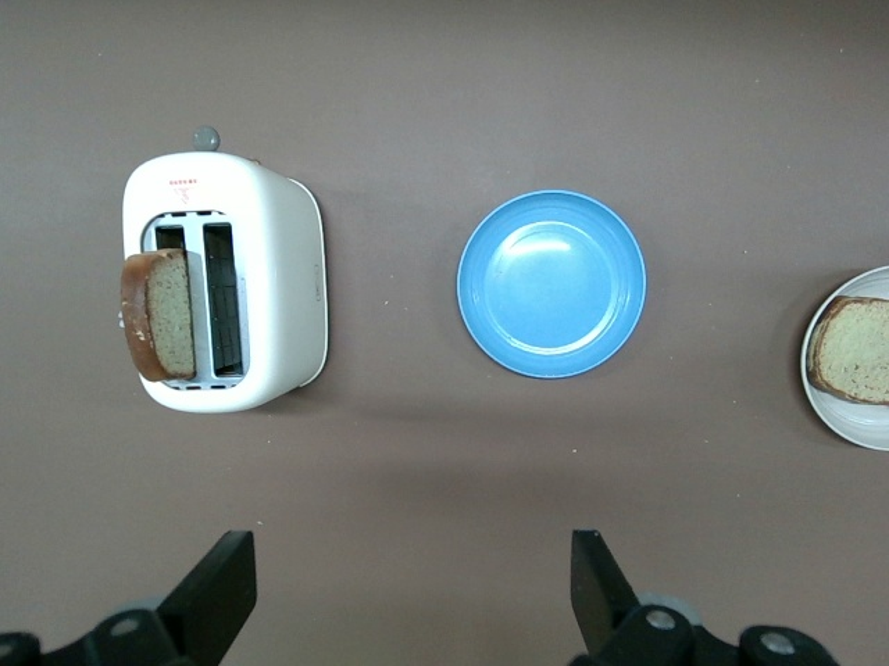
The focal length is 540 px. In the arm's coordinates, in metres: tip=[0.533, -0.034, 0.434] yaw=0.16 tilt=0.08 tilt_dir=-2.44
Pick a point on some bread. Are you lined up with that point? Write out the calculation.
Bread: at (156, 299)
Going straight down, the gripper lands at: (467, 343)
Error right in the image ≈ -0.227 m
Error up in the image ≈ 0.065 m
Image right, in the arm's axes = (cos(yaw), sin(yaw)) = (cos(0.16), sin(0.16)) = (0.987, 0.159)
Image up, in the arm's axes = (-sin(yaw), cos(yaw)) = (-0.159, 0.987)
Move = error right · image right + error up · image up = -0.227 · (0.987, 0.159) + 0.065 · (-0.159, 0.987) = (-0.234, 0.028) m
Target = tip + move = (0.533, -0.034) + (-0.234, 0.028) = (0.299, -0.006) m
Length of the move = √((-0.234)² + 0.028²) = 0.236 m
Lined up (within 0.02 m)? 0.236 ≥ 0.02, so no
